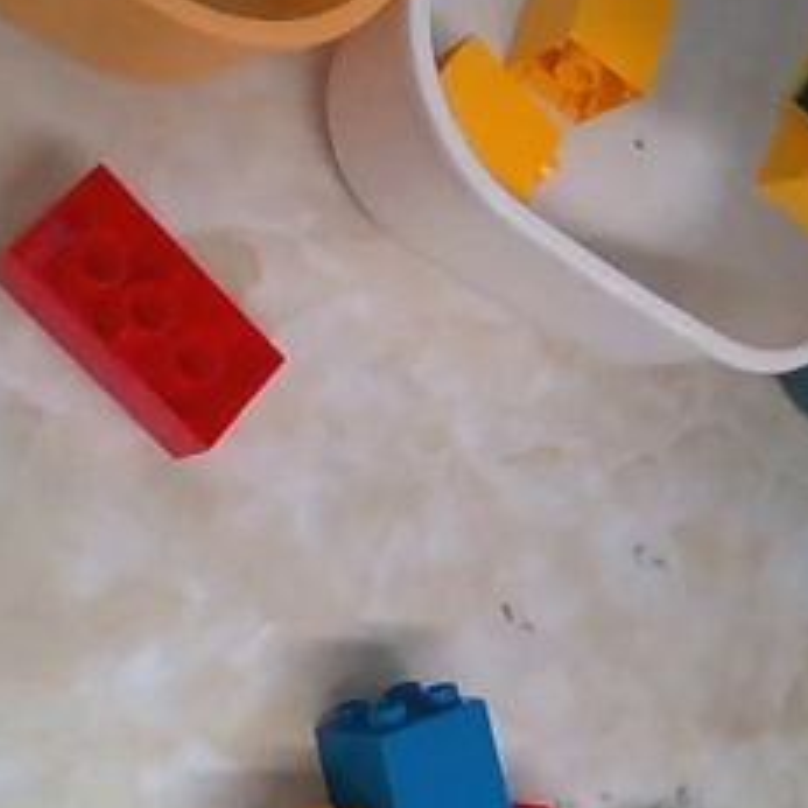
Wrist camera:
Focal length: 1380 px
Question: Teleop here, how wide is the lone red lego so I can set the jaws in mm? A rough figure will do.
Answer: Somewhere near 36 millimeters.

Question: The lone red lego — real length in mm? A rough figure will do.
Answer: About 63 millimeters, I think.

